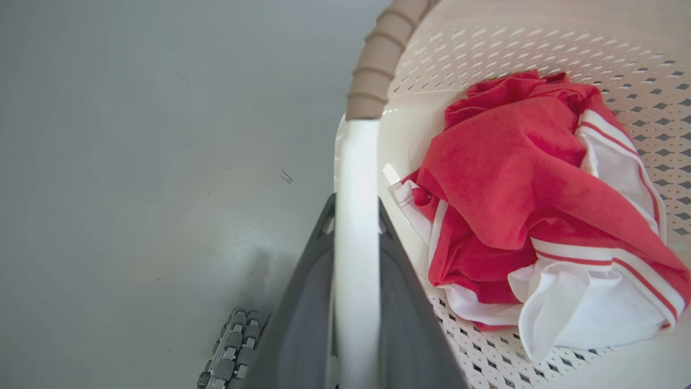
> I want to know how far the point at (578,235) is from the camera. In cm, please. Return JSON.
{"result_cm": 16}
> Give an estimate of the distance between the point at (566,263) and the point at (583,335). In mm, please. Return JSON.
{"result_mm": 47}
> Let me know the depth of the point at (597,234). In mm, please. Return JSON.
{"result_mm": 152}
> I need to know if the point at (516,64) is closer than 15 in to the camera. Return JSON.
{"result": true}
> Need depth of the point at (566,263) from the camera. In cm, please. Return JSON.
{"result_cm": 15}
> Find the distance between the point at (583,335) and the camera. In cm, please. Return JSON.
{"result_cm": 15}
